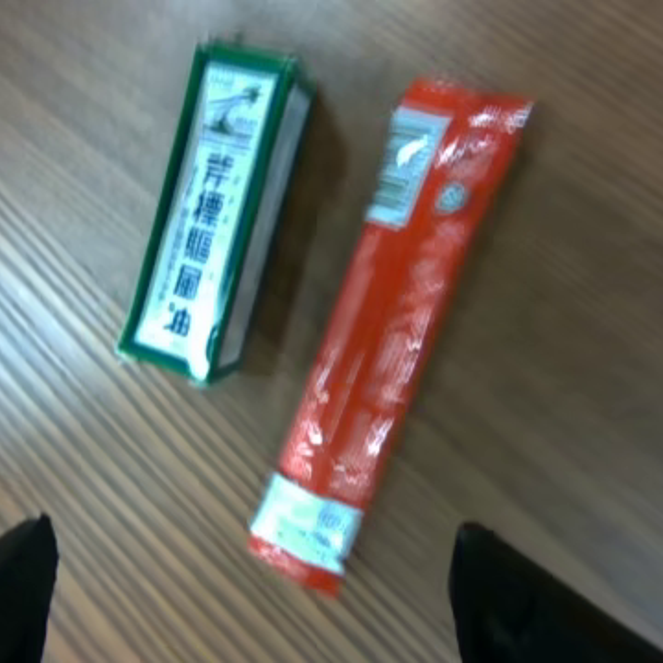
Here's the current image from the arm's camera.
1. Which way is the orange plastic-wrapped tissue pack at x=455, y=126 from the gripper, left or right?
right
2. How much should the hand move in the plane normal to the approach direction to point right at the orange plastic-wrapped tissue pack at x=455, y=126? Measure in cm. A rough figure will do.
right: 5 cm and up: 5 cm
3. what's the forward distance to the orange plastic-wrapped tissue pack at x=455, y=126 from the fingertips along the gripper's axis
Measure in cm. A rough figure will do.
10 cm
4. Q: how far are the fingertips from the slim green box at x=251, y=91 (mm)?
120 mm
